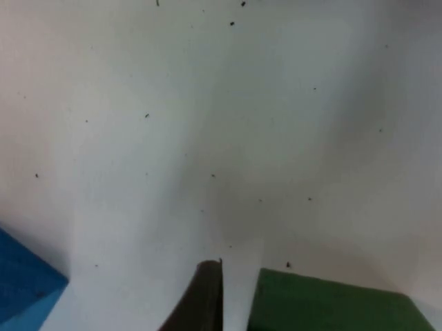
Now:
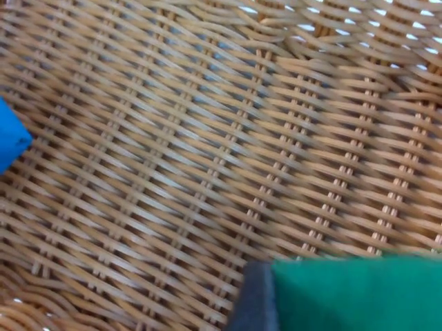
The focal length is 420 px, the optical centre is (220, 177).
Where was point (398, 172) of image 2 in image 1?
out of view
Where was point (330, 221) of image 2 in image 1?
out of view
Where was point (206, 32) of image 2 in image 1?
out of view
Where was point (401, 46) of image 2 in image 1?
out of view
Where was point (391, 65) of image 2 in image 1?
out of view
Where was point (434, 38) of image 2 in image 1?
out of view
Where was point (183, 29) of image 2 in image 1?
out of view
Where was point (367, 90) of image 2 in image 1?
out of view
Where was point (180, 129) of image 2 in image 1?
out of view
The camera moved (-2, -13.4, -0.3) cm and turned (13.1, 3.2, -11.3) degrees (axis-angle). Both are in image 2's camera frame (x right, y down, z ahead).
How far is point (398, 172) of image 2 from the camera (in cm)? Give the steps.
Same point in image 1: out of view, so can't triangulate
Depth by eye: about 16.4 cm
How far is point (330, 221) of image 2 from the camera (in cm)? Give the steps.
Same point in image 1: out of view, so can't triangulate
Depth by eye: about 16.4 cm
